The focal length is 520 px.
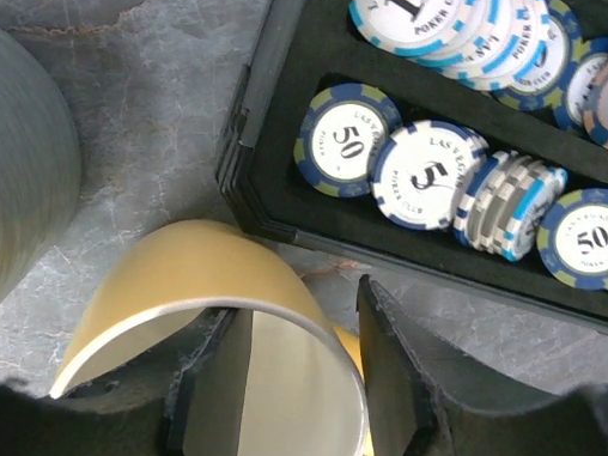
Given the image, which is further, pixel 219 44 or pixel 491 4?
pixel 219 44

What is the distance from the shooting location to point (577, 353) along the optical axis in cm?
29.0

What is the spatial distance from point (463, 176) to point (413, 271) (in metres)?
0.04

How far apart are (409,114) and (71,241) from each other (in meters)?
0.14

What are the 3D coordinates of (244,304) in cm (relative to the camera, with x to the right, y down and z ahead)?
(-1.3, 1.7, 11.7)

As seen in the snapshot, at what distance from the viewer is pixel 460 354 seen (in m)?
0.09

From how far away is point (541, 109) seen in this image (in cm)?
19.5

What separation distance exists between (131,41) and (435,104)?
0.11 m

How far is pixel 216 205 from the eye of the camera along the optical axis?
0.699ft

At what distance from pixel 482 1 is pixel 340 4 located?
51 mm

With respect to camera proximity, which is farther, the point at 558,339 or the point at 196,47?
the point at 558,339

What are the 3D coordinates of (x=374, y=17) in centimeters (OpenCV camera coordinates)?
(2.2, -6.7, 16.4)

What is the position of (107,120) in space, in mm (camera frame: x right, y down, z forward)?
(-73, -40, 193)

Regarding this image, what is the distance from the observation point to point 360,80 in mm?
163

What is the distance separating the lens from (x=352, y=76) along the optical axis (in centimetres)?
15.7

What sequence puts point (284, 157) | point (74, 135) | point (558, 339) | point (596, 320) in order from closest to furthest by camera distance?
point (284, 157)
point (74, 135)
point (596, 320)
point (558, 339)

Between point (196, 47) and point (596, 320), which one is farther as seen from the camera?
point (596, 320)

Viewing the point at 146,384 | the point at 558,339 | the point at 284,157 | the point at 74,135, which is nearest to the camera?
the point at 146,384

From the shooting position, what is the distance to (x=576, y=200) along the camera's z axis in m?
0.20

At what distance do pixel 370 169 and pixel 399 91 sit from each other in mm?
30

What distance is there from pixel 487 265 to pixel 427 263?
2.5 centimetres

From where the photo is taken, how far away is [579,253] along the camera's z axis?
0.649 ft

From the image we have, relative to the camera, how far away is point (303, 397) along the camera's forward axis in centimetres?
16.9
